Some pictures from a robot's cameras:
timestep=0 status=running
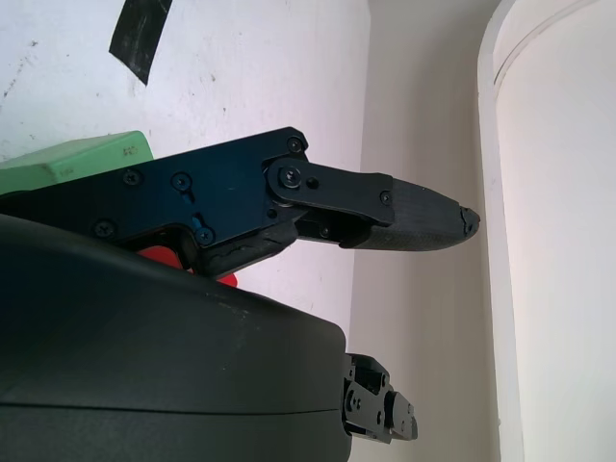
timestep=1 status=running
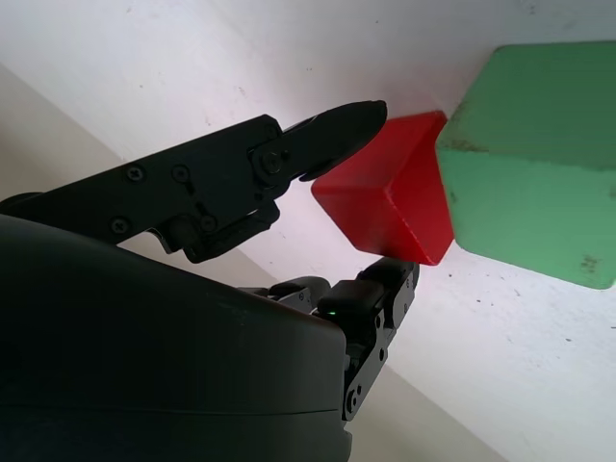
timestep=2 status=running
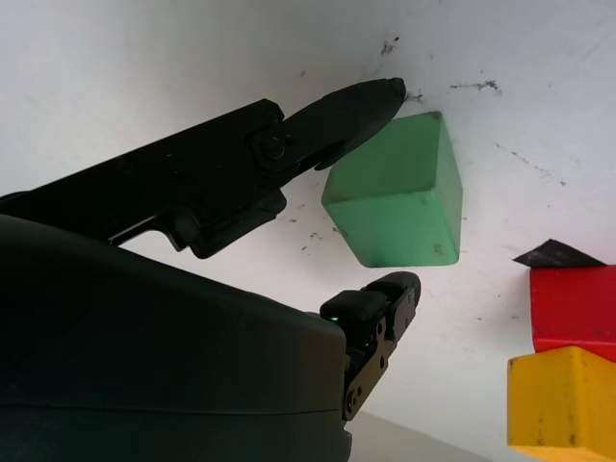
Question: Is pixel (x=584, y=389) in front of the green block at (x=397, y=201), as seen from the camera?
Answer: no

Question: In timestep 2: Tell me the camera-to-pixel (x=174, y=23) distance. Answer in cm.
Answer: 16.3 centimeters

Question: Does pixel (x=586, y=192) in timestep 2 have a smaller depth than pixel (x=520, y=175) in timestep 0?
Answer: yes

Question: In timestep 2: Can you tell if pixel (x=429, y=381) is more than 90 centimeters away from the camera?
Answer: no

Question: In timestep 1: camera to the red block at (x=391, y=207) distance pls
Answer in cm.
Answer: 14.0 centimeters

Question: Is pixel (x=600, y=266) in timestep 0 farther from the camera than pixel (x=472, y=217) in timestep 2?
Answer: yes

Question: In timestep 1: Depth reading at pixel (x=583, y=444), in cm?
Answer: 37.8 centimeters

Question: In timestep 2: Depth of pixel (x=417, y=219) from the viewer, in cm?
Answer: 14.6 centimeters

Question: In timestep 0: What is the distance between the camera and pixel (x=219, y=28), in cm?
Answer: 30.8 centimeters

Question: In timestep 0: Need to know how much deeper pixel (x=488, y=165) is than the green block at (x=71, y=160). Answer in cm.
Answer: 70.9 centimeters

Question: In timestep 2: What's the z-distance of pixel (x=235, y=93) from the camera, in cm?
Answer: 18.6 centimeters

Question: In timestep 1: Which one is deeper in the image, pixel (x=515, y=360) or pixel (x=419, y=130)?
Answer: pixel (x=515, y=360)

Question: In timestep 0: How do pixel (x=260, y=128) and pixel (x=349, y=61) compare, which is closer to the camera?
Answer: pixel (x=260, y=128)

